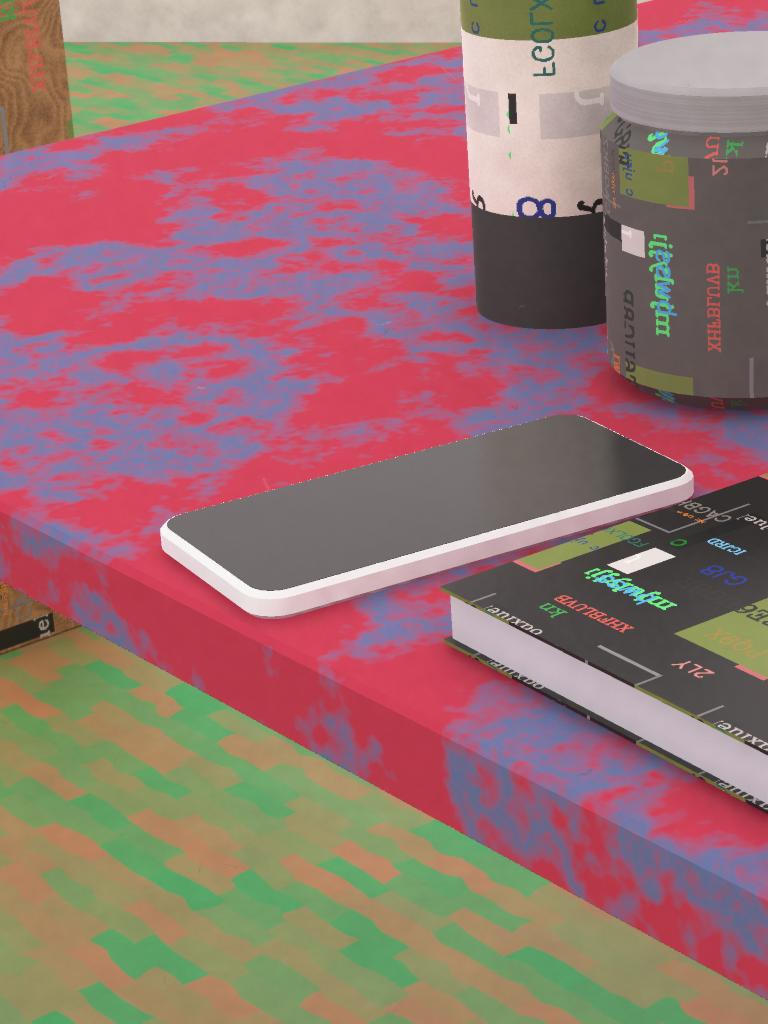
**How far does the camera sit from the phone @ 421,514? (Unit: metres)**
0.746 metres

**depth from camera for the point at 513,57
(Unit: metres)**
0.884 metres

**Of the point at 739,143 and the point at 242,227, which one is farther from the camera?**
The point at 242,227

**Guess how far the point at 643,31 is from the lens. (Unit: metres)**
1.349 metres

**Is the point at 469,75 further back in the scene than the point at 274,8?**
No

